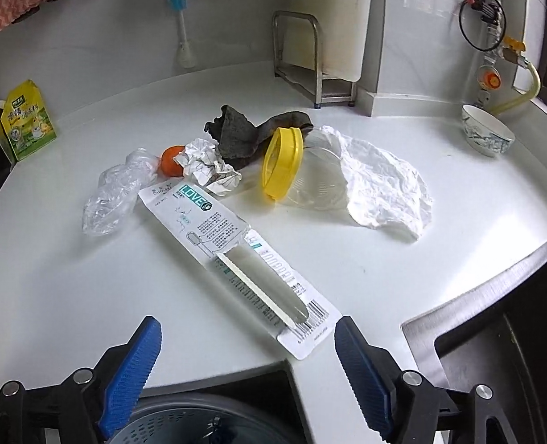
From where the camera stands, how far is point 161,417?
0.732 ft

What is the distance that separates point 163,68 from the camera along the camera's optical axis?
50.2 cm

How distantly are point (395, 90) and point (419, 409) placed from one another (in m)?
0.50

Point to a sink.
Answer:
[536,353]

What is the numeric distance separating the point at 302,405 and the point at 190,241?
16.0 cm

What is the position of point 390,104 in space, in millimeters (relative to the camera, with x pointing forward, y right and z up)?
(425, 209, 213)

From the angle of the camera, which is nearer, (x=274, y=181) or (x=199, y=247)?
(x=199, y=247)

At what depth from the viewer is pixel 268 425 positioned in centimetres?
19.0

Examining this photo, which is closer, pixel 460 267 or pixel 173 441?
pixel 460 267

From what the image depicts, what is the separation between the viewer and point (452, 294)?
0.685 ft

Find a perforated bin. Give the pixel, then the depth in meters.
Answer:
[158,442], 0.255 meters

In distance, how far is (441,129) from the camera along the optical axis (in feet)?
1.41

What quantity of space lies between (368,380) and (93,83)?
2.232 feet

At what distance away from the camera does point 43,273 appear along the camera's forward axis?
224 millimetres

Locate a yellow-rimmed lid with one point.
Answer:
[282,162]

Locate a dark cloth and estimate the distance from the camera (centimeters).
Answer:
(251, 131), 31.4 centimeters

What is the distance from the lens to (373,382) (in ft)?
0.24

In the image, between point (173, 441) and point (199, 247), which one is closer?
point (199, 247)

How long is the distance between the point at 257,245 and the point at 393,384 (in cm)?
16.4

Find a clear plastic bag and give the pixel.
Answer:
[117,197]

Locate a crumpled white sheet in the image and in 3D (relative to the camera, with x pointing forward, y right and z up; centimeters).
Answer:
[380, 184], at (30.6, 12.7, 4.6)

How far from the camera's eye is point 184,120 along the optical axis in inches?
16.97

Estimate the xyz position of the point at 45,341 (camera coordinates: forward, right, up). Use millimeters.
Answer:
(172, -213, -106)
